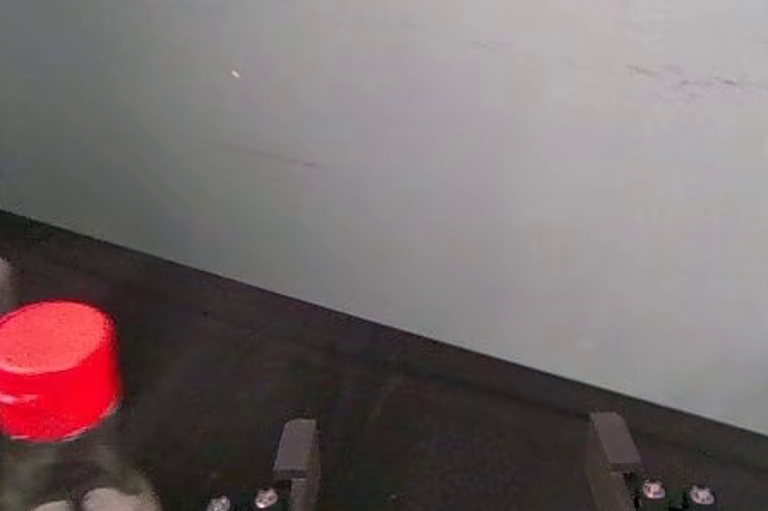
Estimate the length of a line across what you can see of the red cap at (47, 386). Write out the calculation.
Physical span ≈ 3.4 cm
Edges: (39, 304), (53, 439)
Apparent span = √((53 - 39)² + (439 - 304)²) = 136 px
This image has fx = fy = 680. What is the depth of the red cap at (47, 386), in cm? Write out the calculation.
Distance = focal length · physical span / apparent span = 680 · 3.4 / 136 = 17.0 cm
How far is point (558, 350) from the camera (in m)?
0.80
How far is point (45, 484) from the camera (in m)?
0.17
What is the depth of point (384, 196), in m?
0.78
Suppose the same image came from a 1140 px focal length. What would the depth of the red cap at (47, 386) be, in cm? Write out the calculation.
Distance = focal length · physical span / apparent span = 1140 · 3.4 / 136 = 28.5 cm
